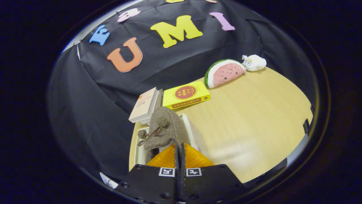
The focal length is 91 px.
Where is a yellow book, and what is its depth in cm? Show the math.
Position in the image: (186, 95)
Edges: (162, 100), (207, 89)
Span in pixels = √((207 - 162)² + (100 - 89)²) = 46 px
Actual span ≈ 26.7 cm
Depth = focal length × actual span / span in pixels = 91 × 26.7 / 46 = 52.8 cm
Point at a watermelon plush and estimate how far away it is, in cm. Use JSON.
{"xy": [225, 72], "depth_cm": 47.3}
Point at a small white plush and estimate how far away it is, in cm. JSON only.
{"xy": [254, 62], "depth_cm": 42.4}
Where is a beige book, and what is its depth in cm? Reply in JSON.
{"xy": [144, 106], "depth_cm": 50.8}
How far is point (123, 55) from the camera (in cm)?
55.3
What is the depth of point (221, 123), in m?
0.35
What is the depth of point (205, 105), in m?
0.48
